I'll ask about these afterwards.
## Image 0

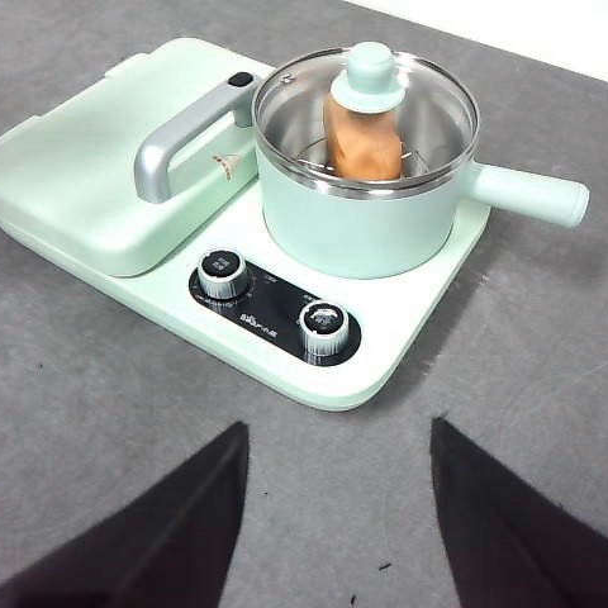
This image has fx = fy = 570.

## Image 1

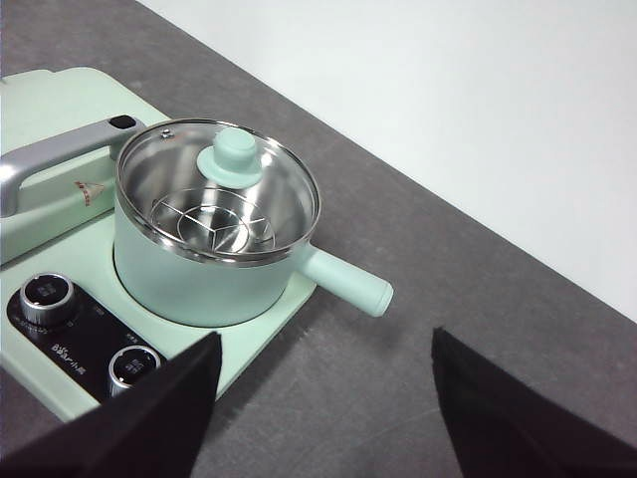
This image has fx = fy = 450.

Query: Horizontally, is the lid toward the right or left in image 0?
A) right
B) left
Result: A) right
